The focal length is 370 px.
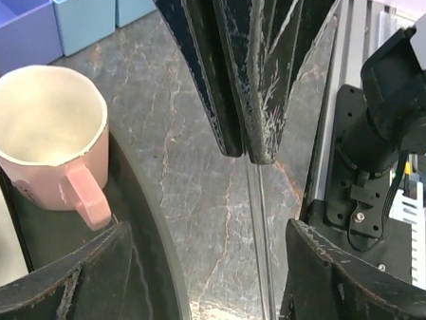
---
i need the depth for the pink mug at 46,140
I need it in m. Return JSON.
{"estimate_m": 0.327}
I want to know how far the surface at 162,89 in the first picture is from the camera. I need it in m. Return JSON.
{"estimate_m": 0.429}
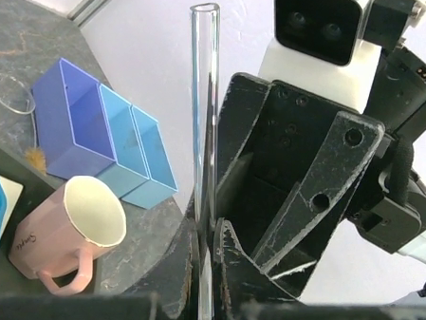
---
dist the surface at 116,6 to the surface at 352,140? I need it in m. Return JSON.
{"estimate_m": 0.824}
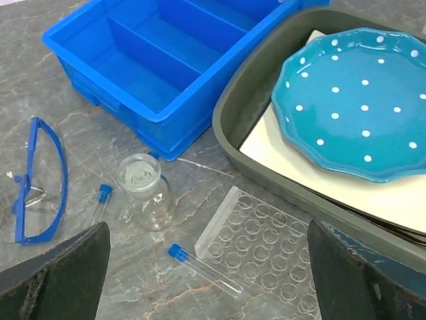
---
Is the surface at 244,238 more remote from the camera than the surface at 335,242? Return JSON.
{"estimate": true}
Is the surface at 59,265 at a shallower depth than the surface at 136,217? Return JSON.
{"estimate": true}
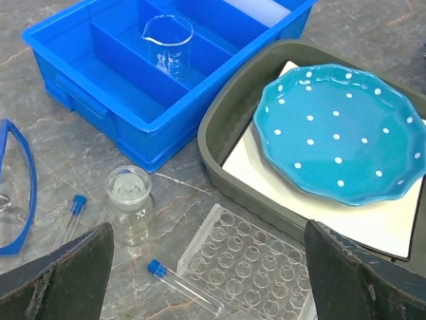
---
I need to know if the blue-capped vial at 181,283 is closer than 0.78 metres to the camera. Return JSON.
{"estimate": true}
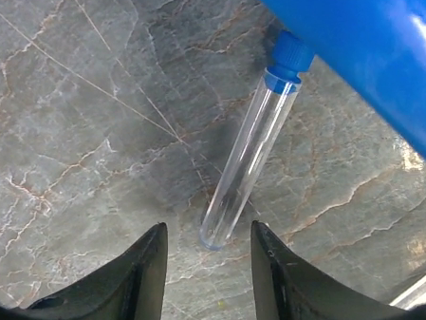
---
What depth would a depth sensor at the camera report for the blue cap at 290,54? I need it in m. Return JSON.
{"estimate_m": 0.114}
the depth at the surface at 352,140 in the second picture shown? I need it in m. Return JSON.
{"estimate_m": 0.168}
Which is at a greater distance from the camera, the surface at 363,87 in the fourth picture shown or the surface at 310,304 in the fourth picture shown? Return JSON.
{"estimate": "surface at 363,87 in the fourth picture shown"}
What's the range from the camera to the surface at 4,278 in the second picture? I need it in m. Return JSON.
{"estimate_m": 0.371}
